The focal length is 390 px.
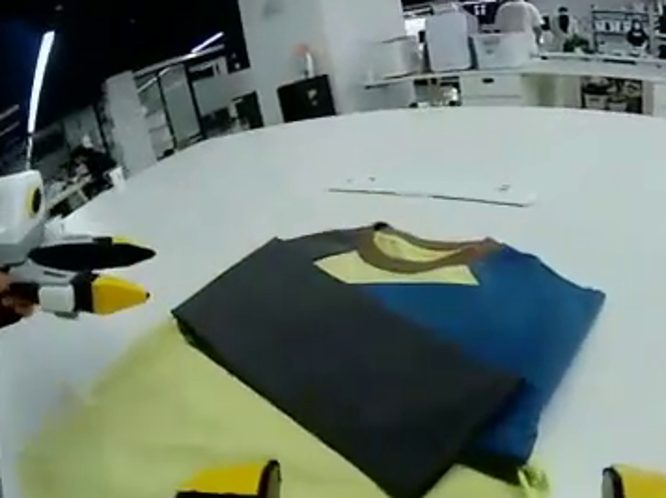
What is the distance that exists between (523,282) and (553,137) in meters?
0.463

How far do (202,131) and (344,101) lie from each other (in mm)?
4081

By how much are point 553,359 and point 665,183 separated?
35.7cm

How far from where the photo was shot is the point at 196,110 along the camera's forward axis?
19.900 ft

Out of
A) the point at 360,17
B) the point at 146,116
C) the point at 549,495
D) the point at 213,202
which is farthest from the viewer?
the point at 146,116

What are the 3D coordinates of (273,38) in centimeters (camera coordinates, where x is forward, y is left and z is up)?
(280.5, 56.1, 166.0)

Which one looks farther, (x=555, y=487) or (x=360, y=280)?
(x=360, y=280)

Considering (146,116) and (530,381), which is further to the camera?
(146,116)

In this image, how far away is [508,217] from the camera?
1.218 ft

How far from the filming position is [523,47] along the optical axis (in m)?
2.019

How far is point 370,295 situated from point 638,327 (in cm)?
19.9

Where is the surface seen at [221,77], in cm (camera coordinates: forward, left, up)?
(570.7, 190.3, 269.9)

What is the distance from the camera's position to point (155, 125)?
575.1cm

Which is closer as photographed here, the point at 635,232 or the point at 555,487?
the point at 555,487

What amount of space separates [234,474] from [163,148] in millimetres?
6651

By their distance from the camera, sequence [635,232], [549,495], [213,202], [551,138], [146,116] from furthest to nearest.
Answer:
[146,116] > [213,202] > [551,138] > [635,232] > [549,495]

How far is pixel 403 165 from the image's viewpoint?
1.980 feet

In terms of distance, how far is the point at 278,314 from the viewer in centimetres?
31.6

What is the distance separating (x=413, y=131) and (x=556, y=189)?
0.460 m

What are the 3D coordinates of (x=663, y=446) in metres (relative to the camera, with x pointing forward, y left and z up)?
(0.120, -0.153, -0.095)

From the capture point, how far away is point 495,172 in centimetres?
48.9

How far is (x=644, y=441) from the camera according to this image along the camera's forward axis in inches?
5.05

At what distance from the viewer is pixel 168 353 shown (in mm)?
317
